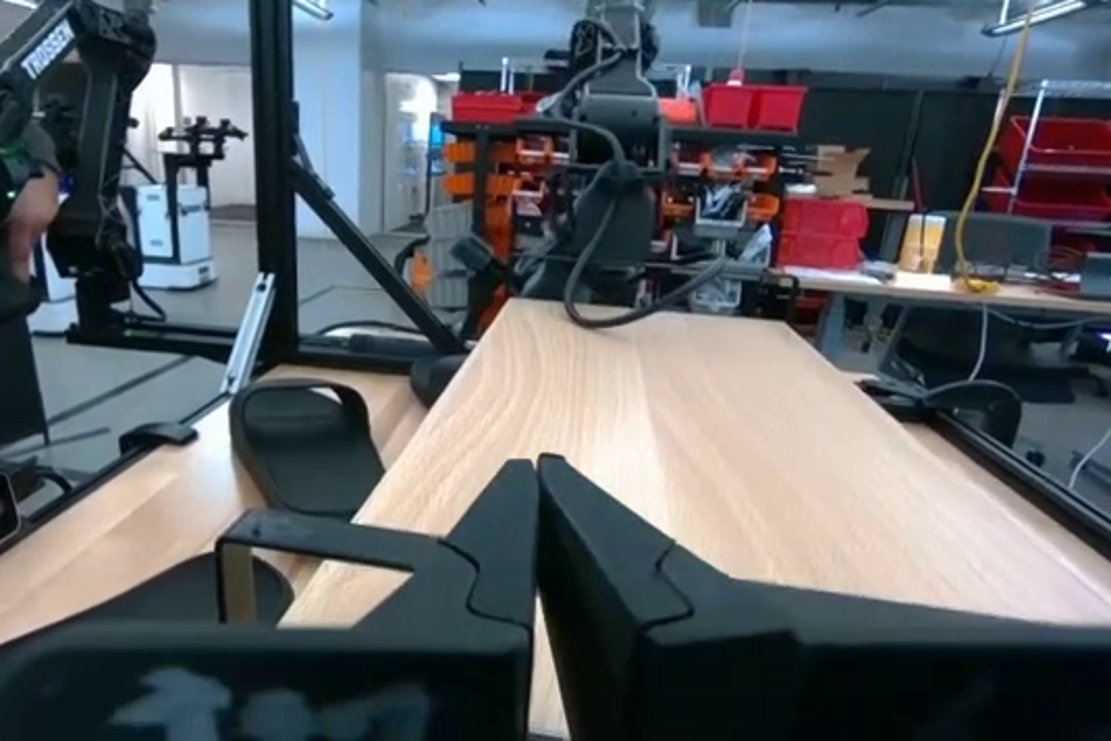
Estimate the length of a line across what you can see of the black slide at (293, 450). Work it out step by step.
Real size: about 10.2 cm
Opposite edges: (238, 455), (373, 445)
Size in the image = sqrt((373 - 238)^2 + (455 - 445)^2) = 135 px
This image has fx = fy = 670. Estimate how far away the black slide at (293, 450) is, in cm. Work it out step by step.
Distance = focal length * real size / size in the image = 670 * 10.2 / 135 = 50.6 cm
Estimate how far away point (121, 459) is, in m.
0.53
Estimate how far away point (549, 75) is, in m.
3.23
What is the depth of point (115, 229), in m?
0.76
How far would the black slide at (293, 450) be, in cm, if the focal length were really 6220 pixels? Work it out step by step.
Distance = focal length * real size / size in the image = 6220 * 10.2 / 135 = 470.0 cm
